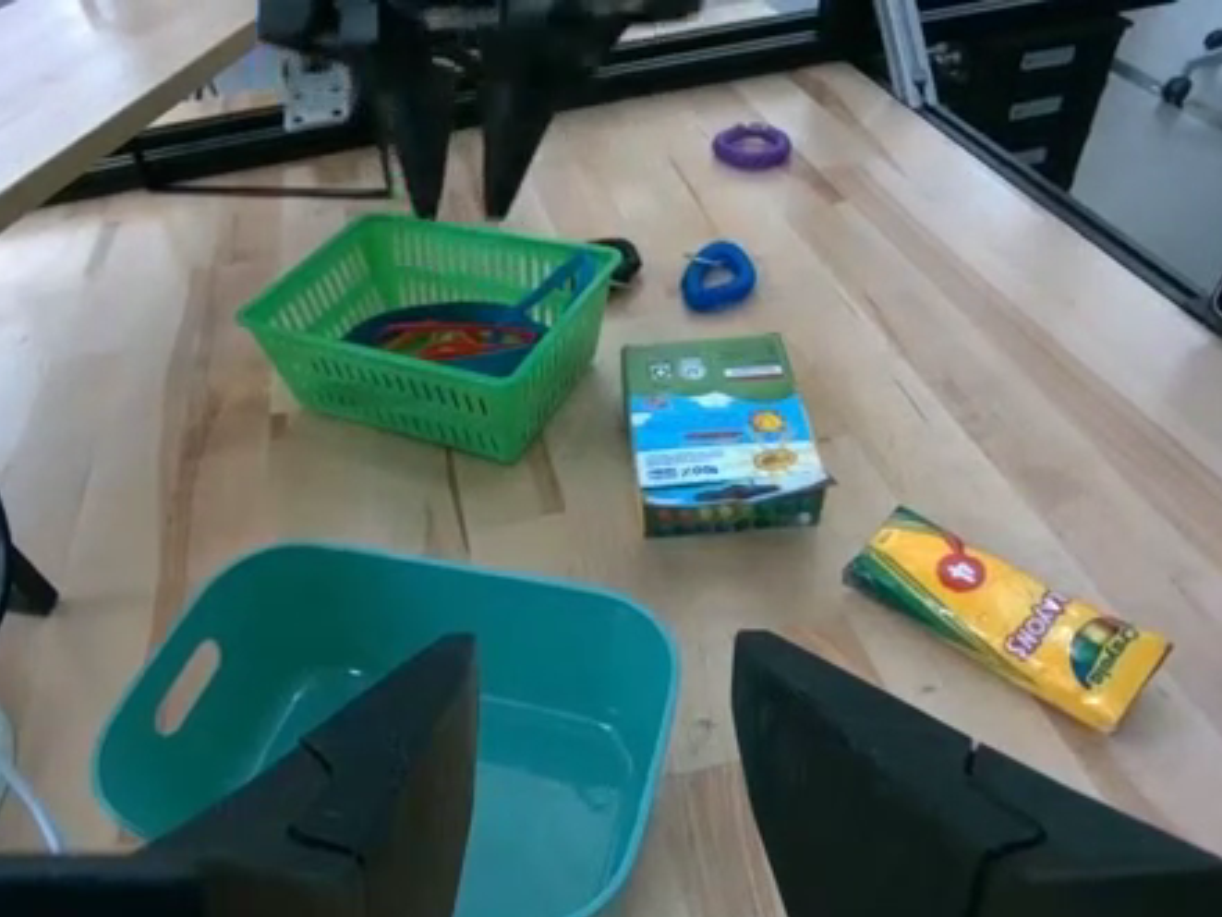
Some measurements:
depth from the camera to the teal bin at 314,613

308 mm

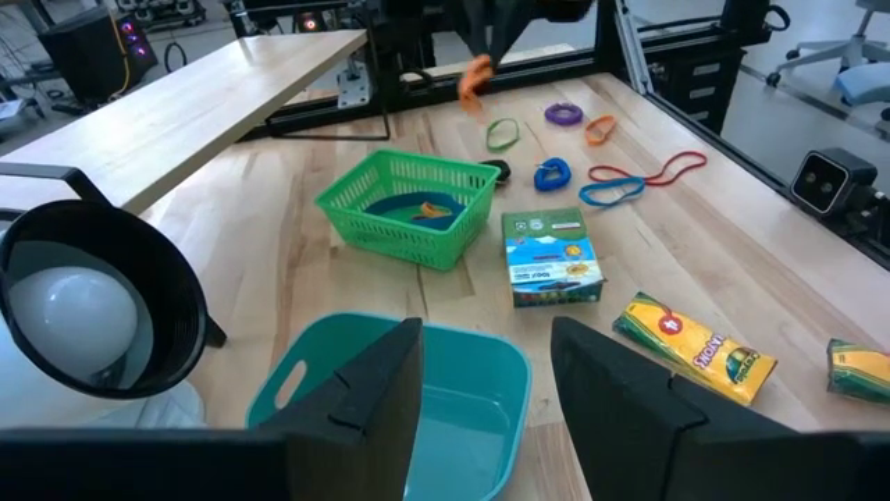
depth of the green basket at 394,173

502 mm

